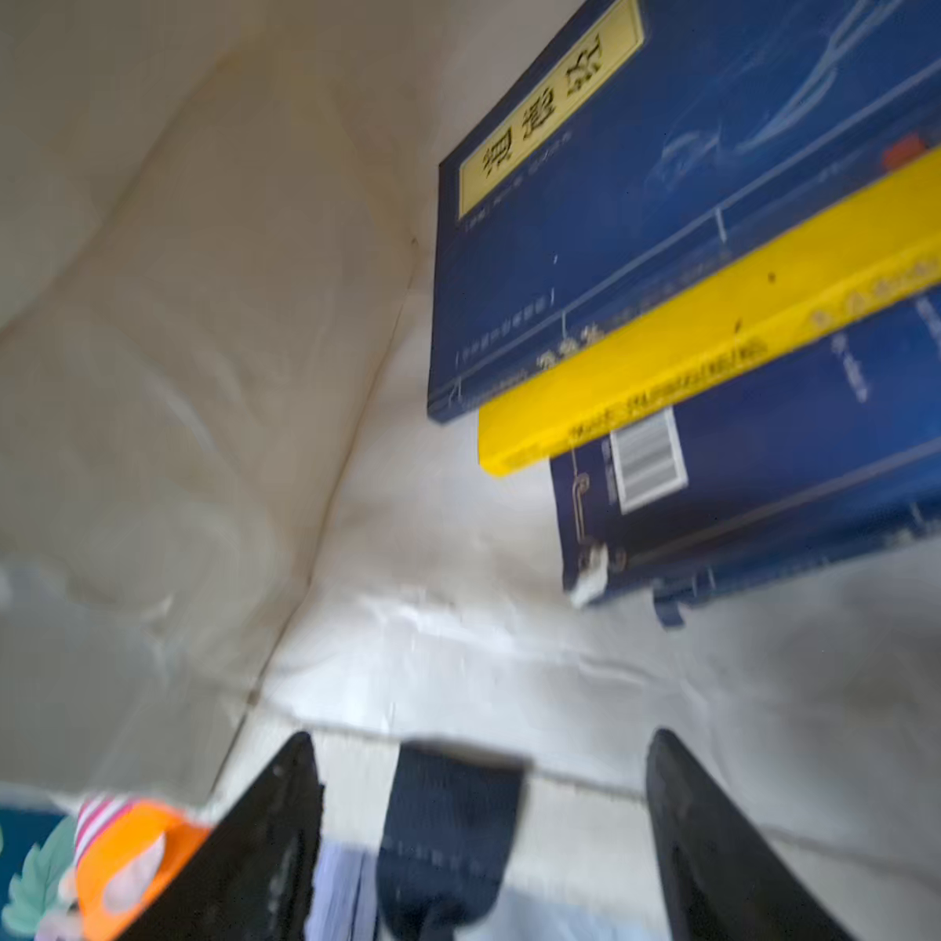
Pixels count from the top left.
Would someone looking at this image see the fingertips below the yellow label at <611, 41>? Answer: yes
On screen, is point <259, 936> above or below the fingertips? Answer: below
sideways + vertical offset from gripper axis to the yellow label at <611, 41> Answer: right by 0.049 m / up by 0.127 m
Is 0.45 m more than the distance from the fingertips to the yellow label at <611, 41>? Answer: yes
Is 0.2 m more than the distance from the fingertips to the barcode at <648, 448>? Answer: yes
